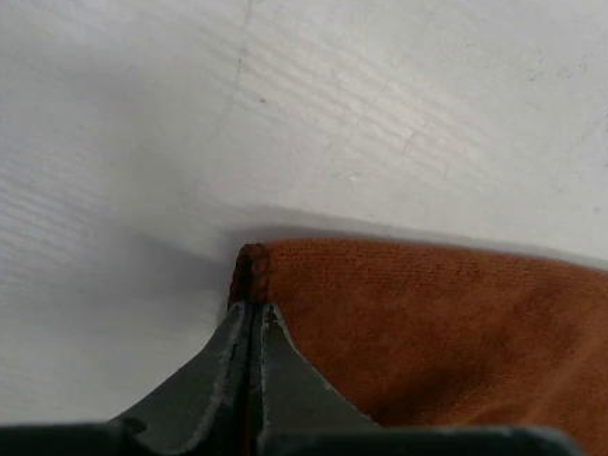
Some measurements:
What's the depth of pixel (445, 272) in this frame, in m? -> The camera is separated from pixel (445, 272) by 0.174 m.
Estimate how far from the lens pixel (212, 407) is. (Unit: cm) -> The distance between the lens and pixel (212, 407) is 7.9 cm.
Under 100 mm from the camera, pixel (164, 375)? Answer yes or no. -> No
